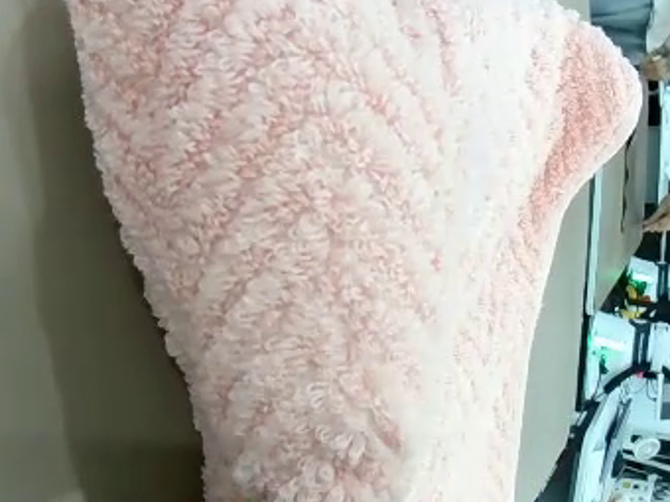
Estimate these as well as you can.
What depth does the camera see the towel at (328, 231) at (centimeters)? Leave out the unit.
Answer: 10.9
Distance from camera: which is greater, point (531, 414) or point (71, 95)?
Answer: point (531, 414)
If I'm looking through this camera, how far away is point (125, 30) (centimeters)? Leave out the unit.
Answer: 10.3
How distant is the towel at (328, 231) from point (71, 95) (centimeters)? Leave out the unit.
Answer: 6.7
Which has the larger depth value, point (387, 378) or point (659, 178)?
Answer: point (659, 178)
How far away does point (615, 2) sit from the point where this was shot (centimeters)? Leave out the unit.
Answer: 172.5
